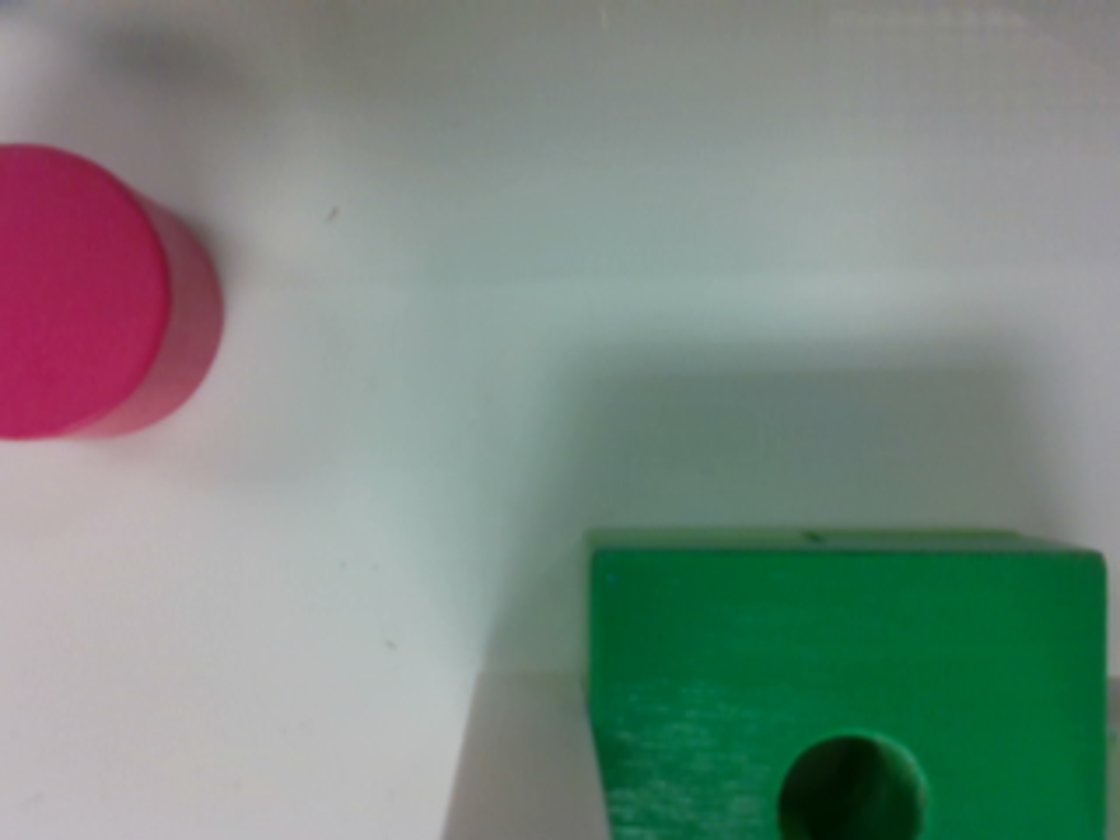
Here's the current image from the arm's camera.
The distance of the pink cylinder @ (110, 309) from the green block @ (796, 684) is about 8.8 centimetres.
